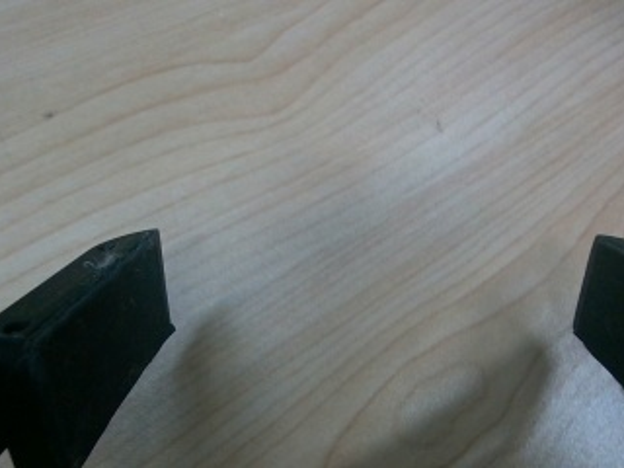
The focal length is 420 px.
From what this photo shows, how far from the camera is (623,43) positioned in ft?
0.47

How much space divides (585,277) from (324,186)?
6.9 centimetres

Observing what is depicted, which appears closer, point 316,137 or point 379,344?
point 379,344

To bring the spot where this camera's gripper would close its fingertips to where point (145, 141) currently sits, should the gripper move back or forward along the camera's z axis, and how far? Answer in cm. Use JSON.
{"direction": "forward", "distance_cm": 1.8}

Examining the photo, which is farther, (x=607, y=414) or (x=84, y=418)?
(x=607, y=414)

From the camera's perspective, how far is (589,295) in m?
0.08

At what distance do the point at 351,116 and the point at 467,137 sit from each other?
36mm

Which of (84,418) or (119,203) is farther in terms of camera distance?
(119,203)

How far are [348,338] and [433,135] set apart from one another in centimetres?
6.7

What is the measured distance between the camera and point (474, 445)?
93 mm

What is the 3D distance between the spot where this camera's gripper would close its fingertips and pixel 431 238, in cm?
1.8

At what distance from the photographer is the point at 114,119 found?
134 millimetres

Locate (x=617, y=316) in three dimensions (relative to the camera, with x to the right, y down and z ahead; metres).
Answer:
(0.056, 0.015, 0.075)

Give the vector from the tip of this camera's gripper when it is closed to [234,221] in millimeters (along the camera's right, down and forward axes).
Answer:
(-37, -10, 6)

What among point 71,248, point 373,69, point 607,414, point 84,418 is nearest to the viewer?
point 84,418

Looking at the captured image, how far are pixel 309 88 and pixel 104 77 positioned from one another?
68 mm

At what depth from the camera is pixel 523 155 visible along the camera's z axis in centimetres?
12.4

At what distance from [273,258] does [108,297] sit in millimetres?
50

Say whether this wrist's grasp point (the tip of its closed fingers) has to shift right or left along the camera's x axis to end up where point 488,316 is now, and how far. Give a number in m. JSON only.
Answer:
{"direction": "right", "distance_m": 0.029}

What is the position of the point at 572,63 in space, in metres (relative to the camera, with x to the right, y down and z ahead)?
(0.089, -0.058, 0.139)

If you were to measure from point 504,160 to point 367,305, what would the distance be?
61mm

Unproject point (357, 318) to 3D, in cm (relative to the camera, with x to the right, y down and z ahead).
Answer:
(1.2, 2.1, 10.6)

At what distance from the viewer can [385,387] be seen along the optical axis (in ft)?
0.32

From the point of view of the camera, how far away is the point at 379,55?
5.61 inches

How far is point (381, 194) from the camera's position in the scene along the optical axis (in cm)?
12.0

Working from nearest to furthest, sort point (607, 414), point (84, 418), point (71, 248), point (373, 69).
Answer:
point (84, 418) → point (607, 414) → point (71, 248) → point (373, 69)

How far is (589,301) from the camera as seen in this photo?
0.08 m
